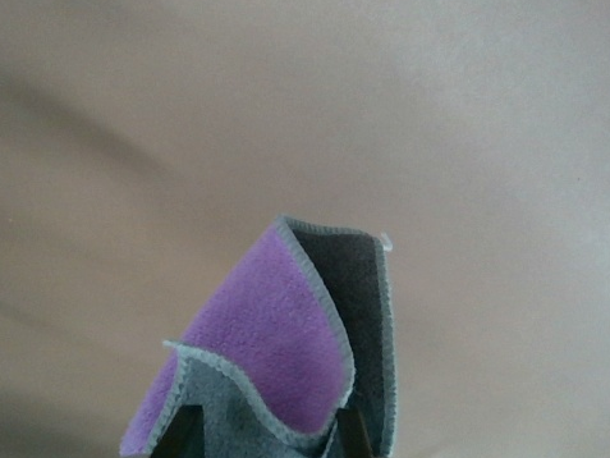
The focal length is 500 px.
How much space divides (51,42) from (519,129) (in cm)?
42.3

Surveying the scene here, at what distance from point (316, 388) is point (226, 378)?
3.0cm

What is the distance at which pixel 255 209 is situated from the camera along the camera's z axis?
19.72 inches

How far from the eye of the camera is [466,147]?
0.499 m

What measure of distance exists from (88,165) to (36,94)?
0.232 feet

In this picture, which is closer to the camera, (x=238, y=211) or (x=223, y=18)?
(x=223, y=18)

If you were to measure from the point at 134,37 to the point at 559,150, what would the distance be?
42.2 cm

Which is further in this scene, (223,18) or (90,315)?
(90,315)

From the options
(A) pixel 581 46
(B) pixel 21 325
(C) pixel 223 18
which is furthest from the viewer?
(B) pixel 21 325

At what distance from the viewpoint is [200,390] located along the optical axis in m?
0.153

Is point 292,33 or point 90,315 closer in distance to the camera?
point 292,33

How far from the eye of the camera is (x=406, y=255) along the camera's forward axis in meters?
0.574

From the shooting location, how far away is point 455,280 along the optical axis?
616mm

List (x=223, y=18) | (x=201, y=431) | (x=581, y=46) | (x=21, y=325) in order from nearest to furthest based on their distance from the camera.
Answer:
(x=201, y=431)
(x=223, y=18)
(x=581, y=46)
(x=21, y=325)

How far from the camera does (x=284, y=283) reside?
175mm

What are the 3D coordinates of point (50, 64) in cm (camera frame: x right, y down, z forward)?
(-19.7, -12.7, 39.0)

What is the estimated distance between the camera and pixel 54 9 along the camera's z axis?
36.9 centimetres

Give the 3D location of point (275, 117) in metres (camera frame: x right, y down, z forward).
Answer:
(-0.026, -0.099, 0.448)

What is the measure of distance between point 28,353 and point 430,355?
1.723 feet

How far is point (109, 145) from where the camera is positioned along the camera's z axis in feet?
1.429

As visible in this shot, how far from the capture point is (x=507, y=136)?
499mm

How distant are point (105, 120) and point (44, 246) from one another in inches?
6.02

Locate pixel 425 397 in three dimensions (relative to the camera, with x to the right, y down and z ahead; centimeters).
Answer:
(19.3, 27.0, 77.7)
